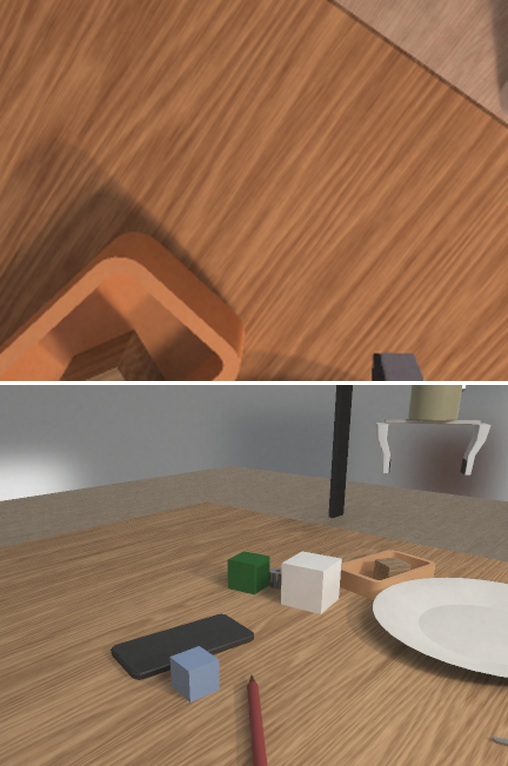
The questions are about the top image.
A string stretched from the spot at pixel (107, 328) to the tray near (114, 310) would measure 12 mm.
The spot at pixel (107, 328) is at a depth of 307 mm.
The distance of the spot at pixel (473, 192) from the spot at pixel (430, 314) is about 69 mm.
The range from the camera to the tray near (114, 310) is 303 mm.
